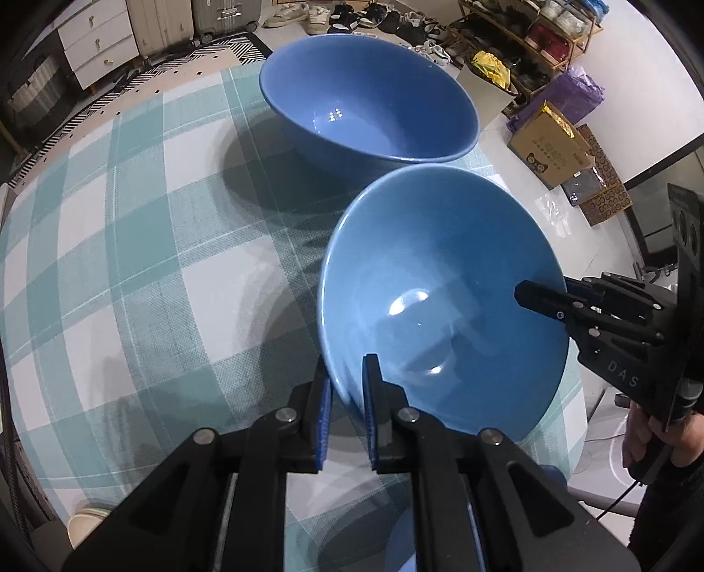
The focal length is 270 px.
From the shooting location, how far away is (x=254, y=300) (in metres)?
0.186

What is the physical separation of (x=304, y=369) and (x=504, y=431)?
0.142 meters

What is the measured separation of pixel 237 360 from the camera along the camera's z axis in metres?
0.174

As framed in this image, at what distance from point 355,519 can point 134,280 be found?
0.867 feet

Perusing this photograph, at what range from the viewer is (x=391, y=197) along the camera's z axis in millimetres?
142

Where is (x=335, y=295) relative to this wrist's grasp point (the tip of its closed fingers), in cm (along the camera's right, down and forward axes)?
(-0.7, -3.3, 0.7)

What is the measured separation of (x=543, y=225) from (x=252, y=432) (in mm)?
1232

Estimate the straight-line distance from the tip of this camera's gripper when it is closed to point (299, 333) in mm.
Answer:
67

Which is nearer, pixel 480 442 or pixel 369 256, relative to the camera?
pixel 480 442

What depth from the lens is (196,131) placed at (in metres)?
0.201

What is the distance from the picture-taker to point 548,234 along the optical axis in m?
0.898

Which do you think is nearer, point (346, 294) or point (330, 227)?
point (346, 294)

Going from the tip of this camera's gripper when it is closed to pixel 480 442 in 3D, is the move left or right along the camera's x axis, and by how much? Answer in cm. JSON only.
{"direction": "right", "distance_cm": 3.8}

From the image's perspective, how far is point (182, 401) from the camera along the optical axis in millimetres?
158

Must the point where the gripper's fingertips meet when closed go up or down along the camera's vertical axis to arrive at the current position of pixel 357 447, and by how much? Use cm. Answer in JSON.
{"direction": "down", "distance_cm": 8.1}

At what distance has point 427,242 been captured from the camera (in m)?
0.184

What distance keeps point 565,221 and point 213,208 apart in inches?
55.57

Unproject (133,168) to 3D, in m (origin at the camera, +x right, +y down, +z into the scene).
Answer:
(-0.213, -0.121, 0.180)

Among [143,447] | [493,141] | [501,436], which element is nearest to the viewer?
[501,436]

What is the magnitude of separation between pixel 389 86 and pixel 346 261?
7.73 inches

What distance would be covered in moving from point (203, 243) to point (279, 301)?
0.252 feet

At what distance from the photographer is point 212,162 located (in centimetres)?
19.9

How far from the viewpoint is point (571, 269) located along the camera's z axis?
2.967 feet

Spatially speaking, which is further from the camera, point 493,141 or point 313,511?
point 493,141

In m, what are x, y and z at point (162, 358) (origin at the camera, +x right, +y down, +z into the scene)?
(-0.139, 0.049, 0.161)

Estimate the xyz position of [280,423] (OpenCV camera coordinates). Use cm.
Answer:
(-2.1, 4.0, 7.3)

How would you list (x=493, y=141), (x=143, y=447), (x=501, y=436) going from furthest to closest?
(x=493, y=141) > (x=143, y=447) > (x=501, y=436)
